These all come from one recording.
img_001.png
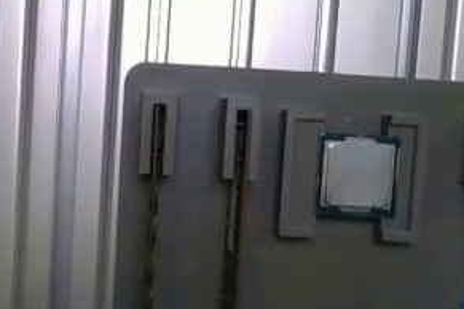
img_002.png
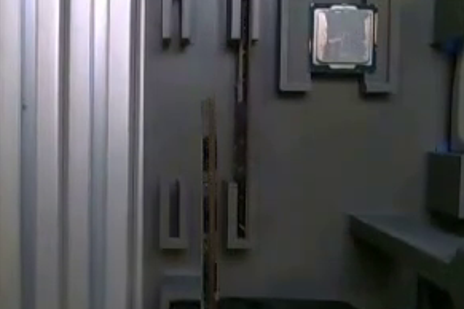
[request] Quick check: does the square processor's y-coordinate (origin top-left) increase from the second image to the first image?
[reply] yes
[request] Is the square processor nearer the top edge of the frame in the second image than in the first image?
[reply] yes
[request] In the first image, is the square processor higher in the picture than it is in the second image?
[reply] no
